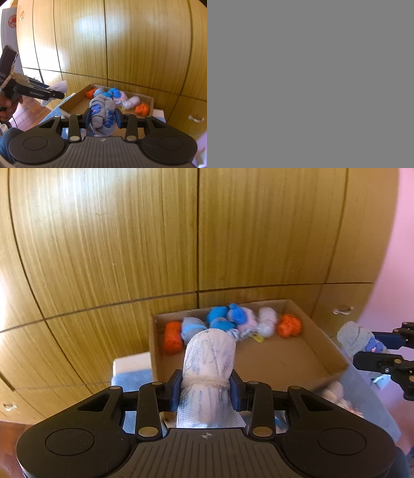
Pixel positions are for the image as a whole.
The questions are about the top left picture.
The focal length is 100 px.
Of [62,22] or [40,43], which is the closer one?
[62,22]

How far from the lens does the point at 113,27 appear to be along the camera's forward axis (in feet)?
0.921

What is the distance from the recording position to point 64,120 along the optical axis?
0.081 metres

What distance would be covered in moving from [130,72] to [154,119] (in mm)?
280

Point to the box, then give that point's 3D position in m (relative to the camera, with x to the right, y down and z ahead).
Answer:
[74,103], at (-0.111, 0.054, 0.333)

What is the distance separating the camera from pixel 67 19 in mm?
332

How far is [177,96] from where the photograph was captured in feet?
0.944

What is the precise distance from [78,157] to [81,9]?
1.455ft

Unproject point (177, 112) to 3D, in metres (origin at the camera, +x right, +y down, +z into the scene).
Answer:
(0.306, 0.103, 0.313)

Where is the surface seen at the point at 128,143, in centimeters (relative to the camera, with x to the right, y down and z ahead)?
(1.5, 3.5, 5.2)

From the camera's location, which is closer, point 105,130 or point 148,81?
point 105,130

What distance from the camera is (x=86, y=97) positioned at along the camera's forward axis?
0.393 metres

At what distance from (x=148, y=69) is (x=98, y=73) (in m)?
0.205

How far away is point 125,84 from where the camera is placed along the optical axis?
0.371 m

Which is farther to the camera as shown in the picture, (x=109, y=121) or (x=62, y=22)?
(x=62, y=22)

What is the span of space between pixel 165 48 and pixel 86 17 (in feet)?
1.022

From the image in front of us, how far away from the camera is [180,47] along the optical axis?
0.211 metres

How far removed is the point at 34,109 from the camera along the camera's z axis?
1.060 metres
